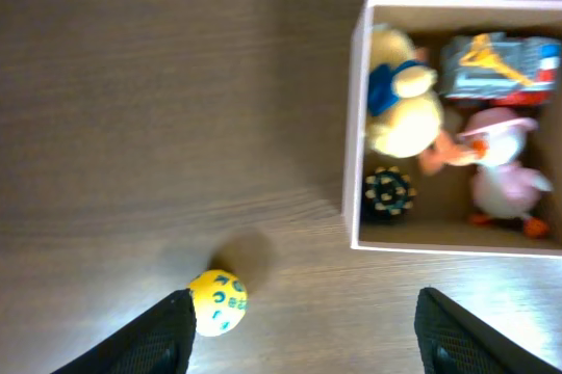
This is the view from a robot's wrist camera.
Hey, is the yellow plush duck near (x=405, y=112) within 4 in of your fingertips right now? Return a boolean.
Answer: False
